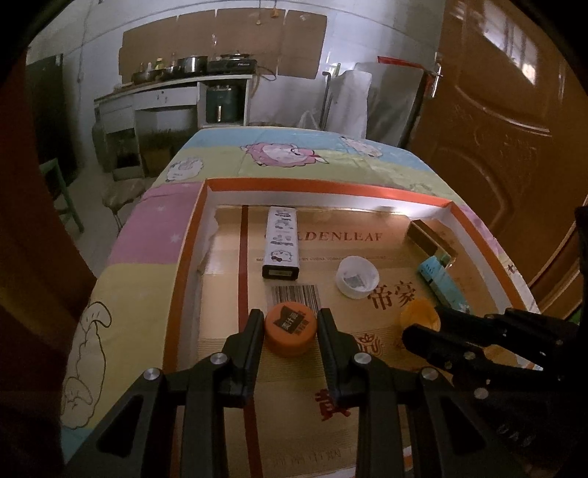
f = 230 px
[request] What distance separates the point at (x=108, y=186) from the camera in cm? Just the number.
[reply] 134.5
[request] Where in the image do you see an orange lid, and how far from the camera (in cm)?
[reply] (x=291, y=328), 11.9cm
